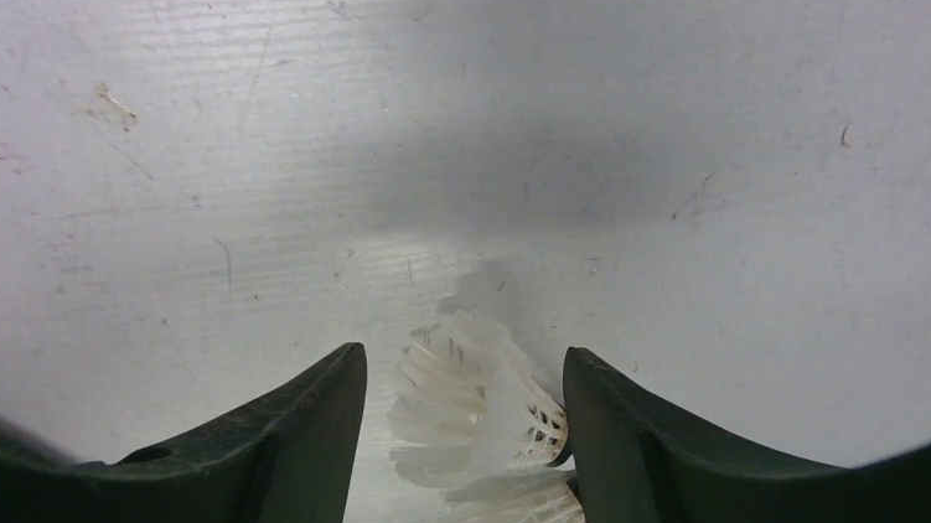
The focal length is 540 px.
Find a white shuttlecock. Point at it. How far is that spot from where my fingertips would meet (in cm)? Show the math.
Where the fingertips would meet: at (462, 356), depth ≈ 14.9 cm
White shuttlecock: at (475, 412), depth ≈ 20.1 cm
Ahead = object depth - fingertip depth = 20.1 - 14.9 = 5.2 cm
Right of the fingertips ≈ 0.4 cm
Down from the fingertips ≈ 2.7 cm
Distance = √(ahead² + right² + down²) = √(5.2² + 0.4² + 2.7²) = 5.9 cm
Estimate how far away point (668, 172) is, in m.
0.19
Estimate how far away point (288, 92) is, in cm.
17.5
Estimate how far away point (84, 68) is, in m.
0.17
